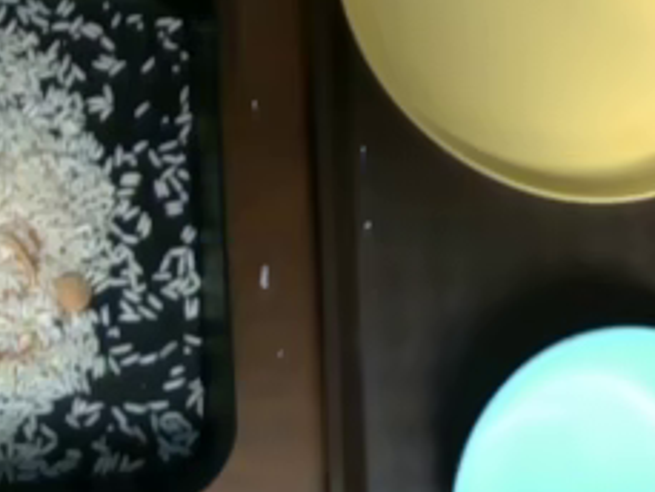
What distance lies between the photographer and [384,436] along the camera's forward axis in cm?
32.1

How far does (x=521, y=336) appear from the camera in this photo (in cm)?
33.3

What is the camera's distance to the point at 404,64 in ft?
1.110

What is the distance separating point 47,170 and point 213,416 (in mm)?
100

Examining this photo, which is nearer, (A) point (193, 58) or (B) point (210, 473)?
(B) point (210, 473)

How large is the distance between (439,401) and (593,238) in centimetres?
8.5

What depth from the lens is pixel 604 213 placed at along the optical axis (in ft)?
1.130

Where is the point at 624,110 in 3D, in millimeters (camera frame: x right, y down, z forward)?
(114, -52, 349)

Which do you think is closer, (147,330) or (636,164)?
(147,330)

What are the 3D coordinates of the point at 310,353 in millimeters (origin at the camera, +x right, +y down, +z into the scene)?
(-5, 37, 323)

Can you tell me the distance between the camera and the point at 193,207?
326 mm

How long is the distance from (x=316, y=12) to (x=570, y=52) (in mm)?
98

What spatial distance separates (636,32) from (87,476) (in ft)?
0.848

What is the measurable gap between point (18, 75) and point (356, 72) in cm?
11.7

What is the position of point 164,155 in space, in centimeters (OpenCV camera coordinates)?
(-5.6, -3.1, 32.7)

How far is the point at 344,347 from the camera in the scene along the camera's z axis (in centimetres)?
32.3

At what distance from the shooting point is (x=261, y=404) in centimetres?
31.9

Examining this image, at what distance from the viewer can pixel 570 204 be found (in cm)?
34.3

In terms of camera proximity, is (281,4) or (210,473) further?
(281,4)

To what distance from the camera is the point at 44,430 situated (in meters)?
0.307

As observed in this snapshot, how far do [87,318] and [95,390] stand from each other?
2.4 centimetres
